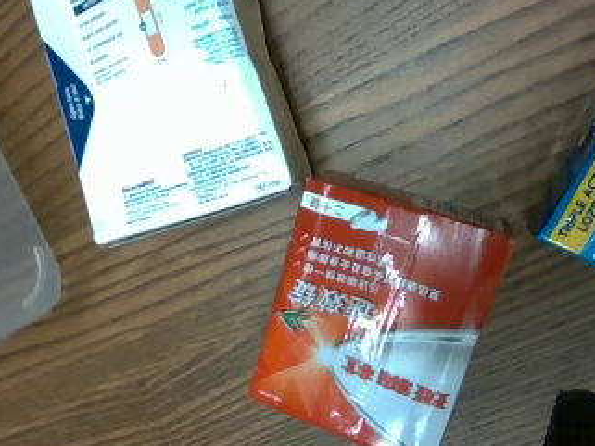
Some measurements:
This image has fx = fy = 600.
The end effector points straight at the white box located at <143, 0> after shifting 3.9 centimetres left and 4.8 centimetres up.
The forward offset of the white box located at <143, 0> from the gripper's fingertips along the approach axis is 14.9 centimetres.
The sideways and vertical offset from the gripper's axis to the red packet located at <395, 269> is 4.8 centimetres right and 3.3 centimetres down.
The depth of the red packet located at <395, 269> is 20.2 centimetres.
